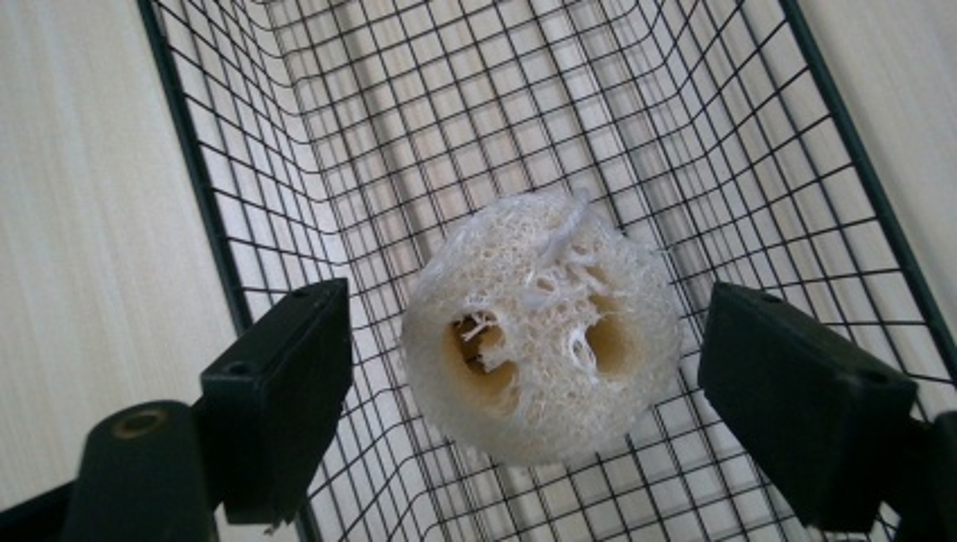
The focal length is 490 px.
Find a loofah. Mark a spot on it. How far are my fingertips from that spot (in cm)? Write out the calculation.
Where the fingertips would meet: at (516, 299), depth ≈ 11.2 cm
Loofah: at (542, 328), depth ≈ 10.6 cm
Forward = object depth - fingertip depth = 10.6 - 11.2 = -0.6 cm
Right of the fingertips ≈ 0.5 cm
Down from the fingertips ≈ 0.6 cm
Total distance = √(forward² + right² + down²) = √((-0.6)² + 0.5² + 0.6²) = 1.0 cm
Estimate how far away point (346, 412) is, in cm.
19.1
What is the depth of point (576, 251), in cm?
10.2
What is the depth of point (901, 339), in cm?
17.1
